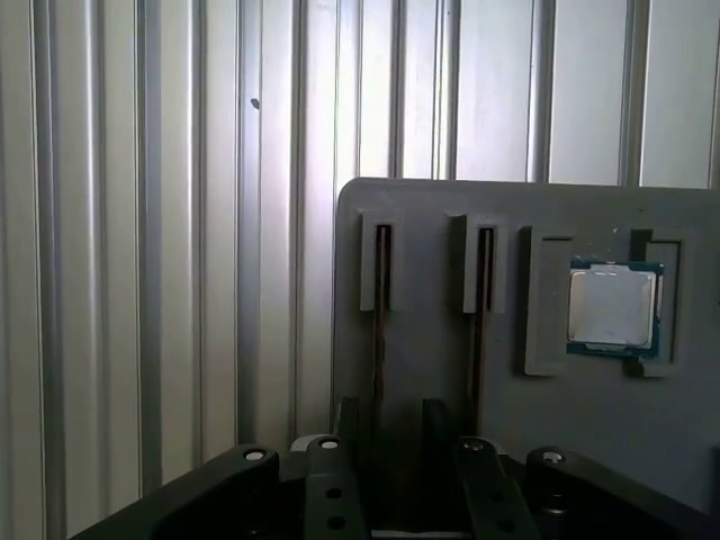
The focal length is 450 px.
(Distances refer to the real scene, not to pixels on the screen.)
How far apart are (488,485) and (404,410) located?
0.300 feet

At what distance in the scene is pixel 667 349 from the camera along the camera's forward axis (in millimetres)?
173

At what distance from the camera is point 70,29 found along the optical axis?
0.176 m

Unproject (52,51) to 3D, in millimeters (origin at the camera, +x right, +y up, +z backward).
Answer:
(-124, 90, -176)

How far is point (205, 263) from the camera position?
18.3 cm

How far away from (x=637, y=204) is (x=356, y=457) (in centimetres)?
15.2

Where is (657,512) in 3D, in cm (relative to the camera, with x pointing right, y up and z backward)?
(5.5, -4.4, -8.2)

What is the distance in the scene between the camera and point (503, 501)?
0.276 ft

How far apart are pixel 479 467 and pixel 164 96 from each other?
176 millimetres

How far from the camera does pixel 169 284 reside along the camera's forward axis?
0.183 meters

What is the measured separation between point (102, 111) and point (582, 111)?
0.196 meters

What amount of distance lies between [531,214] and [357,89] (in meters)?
0.086

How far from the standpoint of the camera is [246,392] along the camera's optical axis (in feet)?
0.612

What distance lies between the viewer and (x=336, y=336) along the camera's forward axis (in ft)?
0.592

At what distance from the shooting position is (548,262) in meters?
0.170

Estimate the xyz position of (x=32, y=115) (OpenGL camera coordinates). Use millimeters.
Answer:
(-132, 64, -177)

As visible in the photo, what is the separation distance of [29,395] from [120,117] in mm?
121

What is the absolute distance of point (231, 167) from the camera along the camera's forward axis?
7.12 inches
